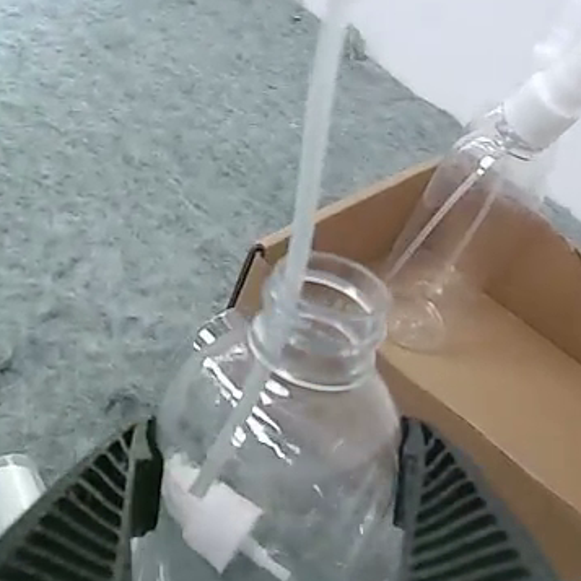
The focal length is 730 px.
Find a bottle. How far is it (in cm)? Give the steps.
Position in the image: (243, 570)
Edge pixels: (161, 454), (390, 495)
Size in pixels = √((390 - 161)² + (495 - 454)²) = 233 px
Real size ≈ 3.9 cm
Depth = focal length × real size / size in pixels = 730 × 3.9 / 233 = 12.2 cm
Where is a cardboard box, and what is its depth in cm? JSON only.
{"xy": [575, 394], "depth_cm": 33.1}
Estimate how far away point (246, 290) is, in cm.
26.7
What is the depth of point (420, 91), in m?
0.515
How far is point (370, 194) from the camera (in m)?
0.306
